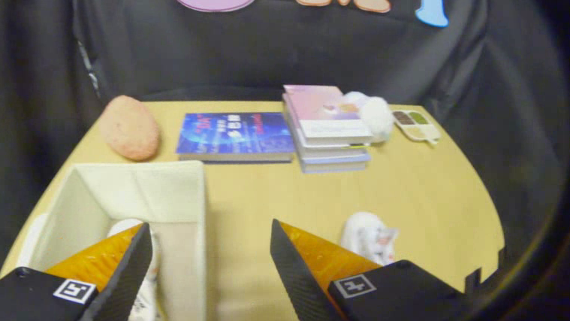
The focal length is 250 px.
**Question:** The table at column 329, row 192 is how far from the camera?
(A) 850 millimetres
(B) 172 millimetres
(C) 498 millimetres
(D) 292 millimetres
**Answer:** (C) 498 millimetres

**Question:** What is the distance between the camera and the pink oval cushion at column 130, row 128?
(A) 1017 millimetres
(B) 453 millimetres
(C) 679 millimetres
(D) 302 millimetres
**Answer:** (B) 453 millimetres

**Question:** What's the range from the camera to the spot at pixel column 263, row 181?
(A) 495 millimetres
(B) 714 millimetres
**Answer:** (A) 495 millimetres

**Question:** What's the camera's distance to the spot at pixel column 24, row 27?
(A) 468 millimetres
(B) 276 millimetres
**Answer:** (B) 276 millimetres

**Question:** Estimate how far from the lens the white plush toy at column 375, row 115 is.
(A) 1249 millimetres
(B) 573 millimetres
(C) 2723 millimetres
(D) 5939 millimetres
**Answer:** (B) 573 millimetres

**Question:** The pink oval cushion at column 130, row 128 is how far from the table at column 329, row 192?
(A) 453 millimetres
(B) 757 millimetres
**Answer:** (A) 453 millimetres

**Question:** Which one is more distant from the lens: the open cream fabric storage box at column 170, row 196 or the small palette at column 415, row 125?
(A) the small palette
(B) the open cream fabric storage box
**Answer:** (A) the small palette

**Question:** nearer the camera? the spot at pixel column 88, row 234 or the blue book at column 237, row 137
(A) the blue book at column 237, row 137
(B) the spot at pixel column 88, row 234
**Answer:** (B) the spot at pixel column 88, row 234

